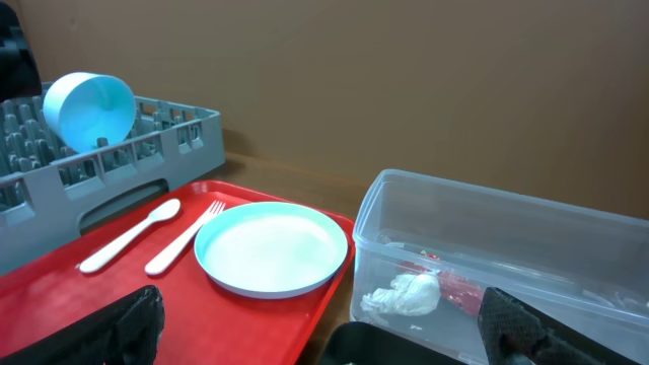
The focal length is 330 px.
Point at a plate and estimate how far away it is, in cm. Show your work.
Location: (271, 244)
Edges: (195, 250), (347, 250)
Apparent span = 347 − 195 = 152 px
Actual span ≈ 17.8 cm
Depth = focal length × actual span ÷ apparent span = 330 × 17.8 ÷ 152 = 38.6 cm
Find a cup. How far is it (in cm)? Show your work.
Location: (88, 102)
Edges: (79, 72), (98, 137)
Apparent span = √((98 − 79)² + (137 − 72)²) = 68 px
Actual span ≈ 9.4 cm
Depth = focal length × actual span ÷ apparent span = 330 × 9.4 ÷ 68 = 45.6 cm
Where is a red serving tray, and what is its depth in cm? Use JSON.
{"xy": [226, 329], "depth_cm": 30.1}
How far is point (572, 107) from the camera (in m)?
0.468
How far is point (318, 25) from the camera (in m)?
0.551
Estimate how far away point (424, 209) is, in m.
0.421
